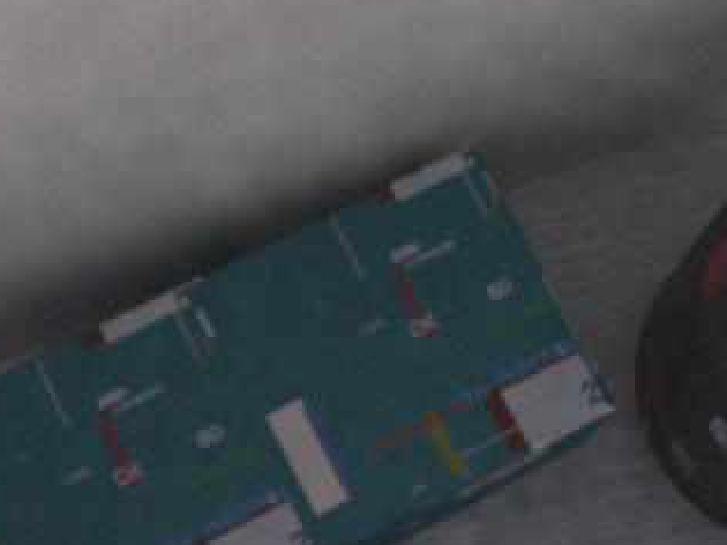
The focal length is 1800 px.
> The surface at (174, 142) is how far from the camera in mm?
341 mm
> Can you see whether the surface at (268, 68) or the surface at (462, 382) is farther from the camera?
The surface at (462, 382)
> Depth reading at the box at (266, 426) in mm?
381 mm
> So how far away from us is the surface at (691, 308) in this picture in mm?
374 mm
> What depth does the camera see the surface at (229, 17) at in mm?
292 mm
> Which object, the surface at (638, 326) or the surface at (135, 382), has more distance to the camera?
The surface at (638, 326)
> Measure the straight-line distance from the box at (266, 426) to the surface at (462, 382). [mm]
43 mm
